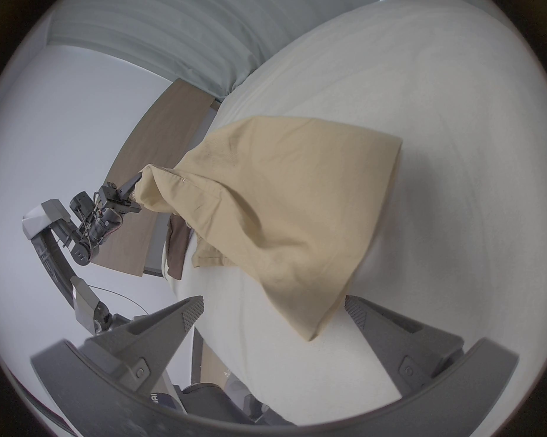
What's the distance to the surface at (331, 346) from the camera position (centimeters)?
10.1 centimeters
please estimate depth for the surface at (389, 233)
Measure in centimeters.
10.3 centimeters
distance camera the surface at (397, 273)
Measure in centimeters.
9.0 centimeters
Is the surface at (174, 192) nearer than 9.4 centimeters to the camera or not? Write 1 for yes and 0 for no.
0
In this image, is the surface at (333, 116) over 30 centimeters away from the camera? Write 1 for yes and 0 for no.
0
